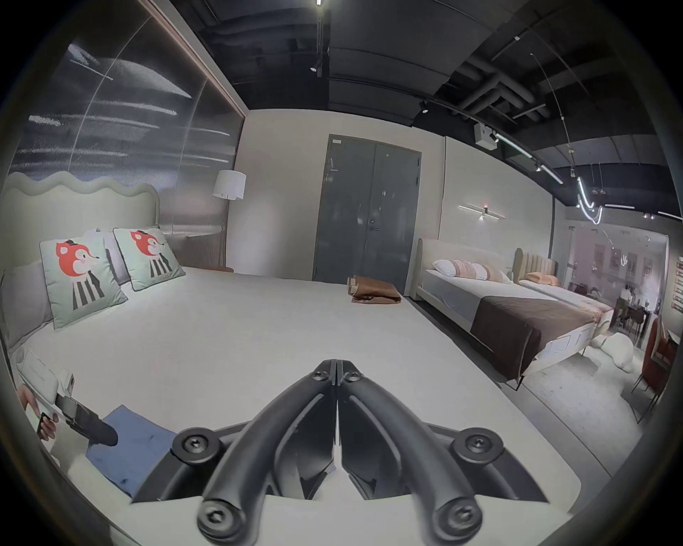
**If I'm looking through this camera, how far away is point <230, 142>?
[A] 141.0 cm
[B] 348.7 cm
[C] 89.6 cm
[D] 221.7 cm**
D

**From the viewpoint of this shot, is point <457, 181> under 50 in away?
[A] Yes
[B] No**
B

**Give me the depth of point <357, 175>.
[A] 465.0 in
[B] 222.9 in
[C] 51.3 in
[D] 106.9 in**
D

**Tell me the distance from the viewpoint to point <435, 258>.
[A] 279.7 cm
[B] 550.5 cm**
A

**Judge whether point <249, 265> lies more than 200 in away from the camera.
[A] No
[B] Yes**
A

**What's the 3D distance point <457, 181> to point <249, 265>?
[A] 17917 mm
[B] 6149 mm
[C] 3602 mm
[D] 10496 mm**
C

